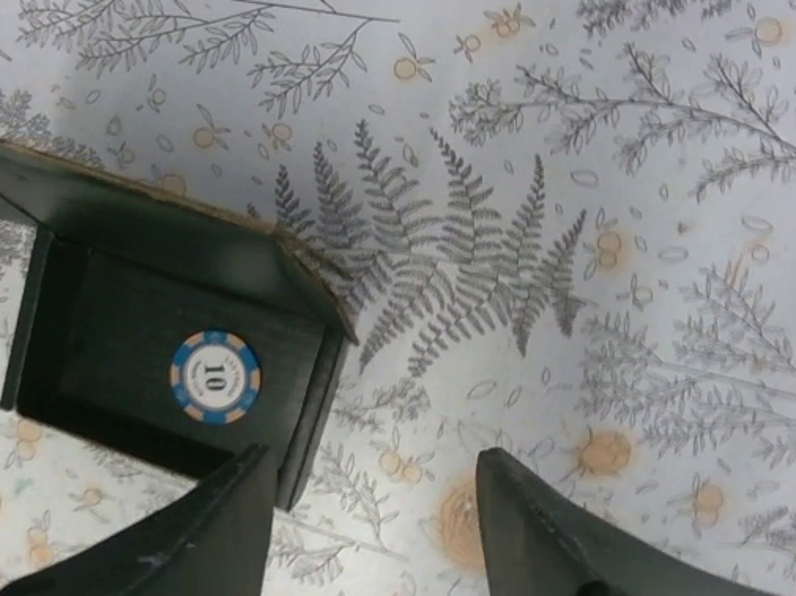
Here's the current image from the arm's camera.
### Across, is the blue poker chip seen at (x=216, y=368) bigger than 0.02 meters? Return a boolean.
true

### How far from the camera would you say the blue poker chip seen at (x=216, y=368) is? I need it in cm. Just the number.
29.1

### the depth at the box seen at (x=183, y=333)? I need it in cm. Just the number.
29.4

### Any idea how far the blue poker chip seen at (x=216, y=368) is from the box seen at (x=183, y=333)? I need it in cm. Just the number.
2.2

